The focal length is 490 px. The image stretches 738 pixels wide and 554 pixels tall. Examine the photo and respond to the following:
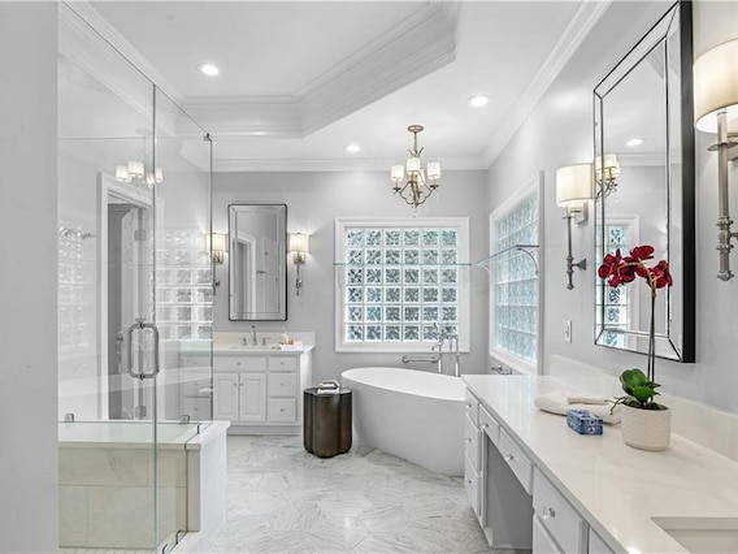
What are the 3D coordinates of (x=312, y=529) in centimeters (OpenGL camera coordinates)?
(-31, -139, -268)

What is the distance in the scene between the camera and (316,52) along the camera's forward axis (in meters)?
3.20

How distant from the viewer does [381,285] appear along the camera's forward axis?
5057mm

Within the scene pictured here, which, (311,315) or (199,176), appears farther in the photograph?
(311,315)

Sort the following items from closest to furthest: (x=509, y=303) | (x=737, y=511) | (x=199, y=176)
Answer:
(x=737, y=511) < (x=199, y=176) < (x=509, y=303)

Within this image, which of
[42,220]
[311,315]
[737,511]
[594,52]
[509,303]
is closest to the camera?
[42,220]

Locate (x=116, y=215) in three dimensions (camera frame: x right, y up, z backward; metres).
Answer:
(-1.20, 0.29, -2.34)

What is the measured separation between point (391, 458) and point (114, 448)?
7.23 ft

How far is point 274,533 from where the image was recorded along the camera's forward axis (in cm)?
265

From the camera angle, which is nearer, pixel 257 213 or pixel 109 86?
pixel 109 86

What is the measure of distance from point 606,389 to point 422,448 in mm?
1744

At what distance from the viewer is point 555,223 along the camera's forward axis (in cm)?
282

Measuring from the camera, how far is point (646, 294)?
1.81m

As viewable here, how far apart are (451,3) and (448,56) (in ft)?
0.96

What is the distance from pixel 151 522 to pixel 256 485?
1282mm

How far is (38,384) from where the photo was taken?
2.05 feet

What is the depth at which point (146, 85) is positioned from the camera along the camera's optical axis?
2206 mm

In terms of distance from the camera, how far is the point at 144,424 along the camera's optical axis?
2208mm

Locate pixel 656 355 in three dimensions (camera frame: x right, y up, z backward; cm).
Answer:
(100, -27, -169)

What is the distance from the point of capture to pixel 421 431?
3.54 meters

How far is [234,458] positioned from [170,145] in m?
2.50

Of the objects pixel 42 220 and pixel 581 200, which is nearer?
pixel 42 220

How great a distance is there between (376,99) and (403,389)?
2.61 meters
